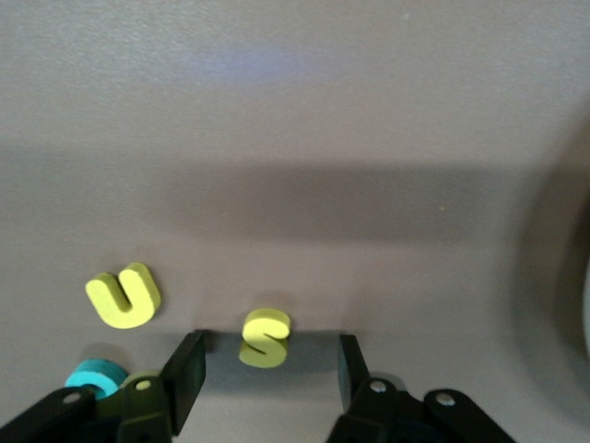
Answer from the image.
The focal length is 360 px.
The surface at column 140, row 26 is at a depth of 0.120 m.
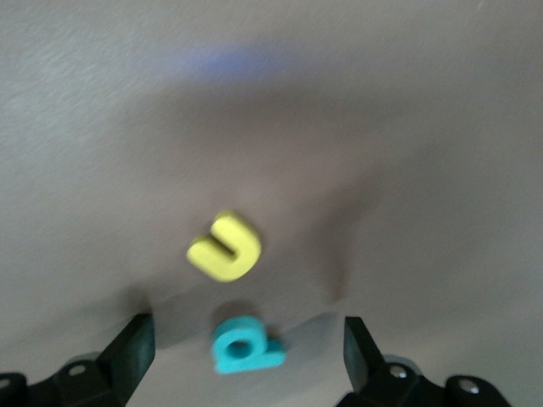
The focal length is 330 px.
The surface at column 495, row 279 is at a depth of 0.159 m.
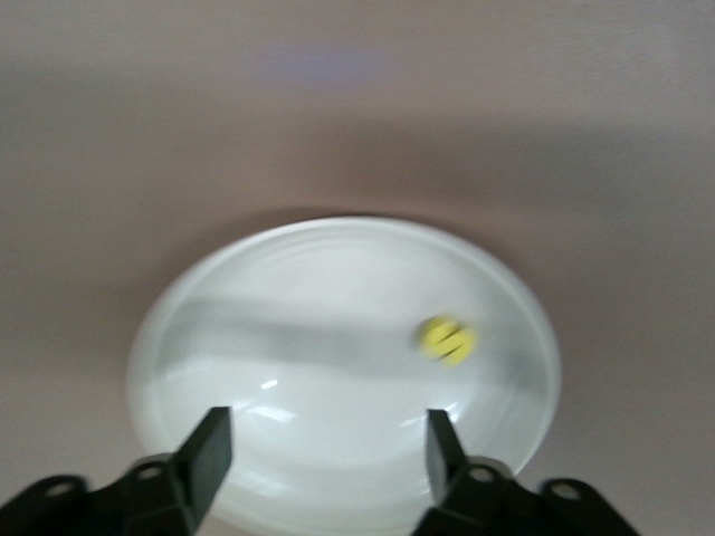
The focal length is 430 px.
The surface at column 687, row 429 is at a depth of 0.238 m.
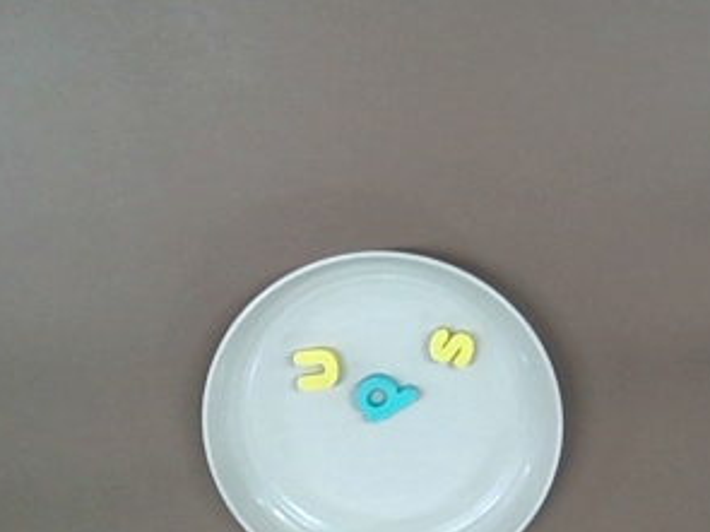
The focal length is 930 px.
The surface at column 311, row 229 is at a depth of 0.515 m.
